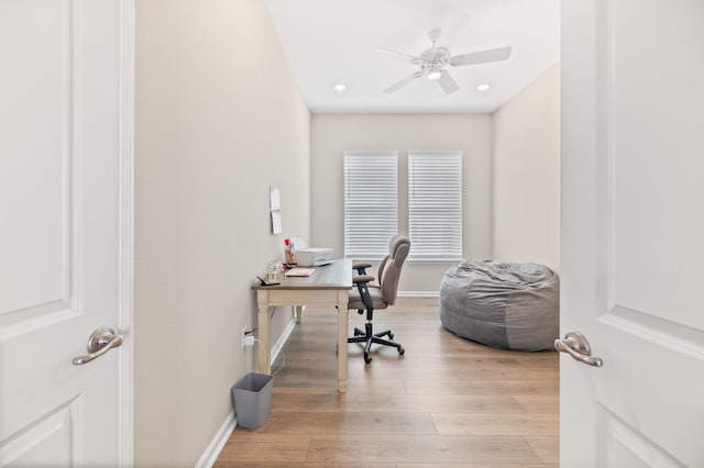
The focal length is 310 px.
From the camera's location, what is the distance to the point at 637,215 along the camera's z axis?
63 cm

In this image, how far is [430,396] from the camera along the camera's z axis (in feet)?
6.99

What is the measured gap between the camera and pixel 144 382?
1040mm

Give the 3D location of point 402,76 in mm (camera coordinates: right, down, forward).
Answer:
(598, -1886, 3668)

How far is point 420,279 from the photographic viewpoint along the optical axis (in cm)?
497

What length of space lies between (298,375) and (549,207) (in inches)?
129

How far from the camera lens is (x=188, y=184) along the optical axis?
133 cm

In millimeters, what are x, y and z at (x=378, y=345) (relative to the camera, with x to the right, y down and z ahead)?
(266, 1104, 3035)

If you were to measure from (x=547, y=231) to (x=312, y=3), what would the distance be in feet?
11.1

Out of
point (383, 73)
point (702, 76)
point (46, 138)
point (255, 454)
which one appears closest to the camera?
point (702, 76)

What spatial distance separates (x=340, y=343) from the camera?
213cm

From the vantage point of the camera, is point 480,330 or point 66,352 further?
point 480,330

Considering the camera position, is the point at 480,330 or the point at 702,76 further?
the point at 480,330

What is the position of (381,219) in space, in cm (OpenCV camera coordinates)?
(47, -24, 496)

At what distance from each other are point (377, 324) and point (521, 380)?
161 cm

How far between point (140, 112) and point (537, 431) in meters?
2.48

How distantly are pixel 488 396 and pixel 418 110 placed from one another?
4012 mm

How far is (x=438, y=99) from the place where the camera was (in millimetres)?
4324

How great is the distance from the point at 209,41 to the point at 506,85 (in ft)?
12.2

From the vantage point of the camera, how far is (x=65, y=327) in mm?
679

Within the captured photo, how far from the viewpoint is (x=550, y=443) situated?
1.68 metres

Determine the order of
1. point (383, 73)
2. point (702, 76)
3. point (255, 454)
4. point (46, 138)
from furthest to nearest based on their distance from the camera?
point (383, 73) → point (255, 454) → point (46, 138) → point (702, 76)

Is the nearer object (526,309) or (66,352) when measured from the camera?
(66,352)
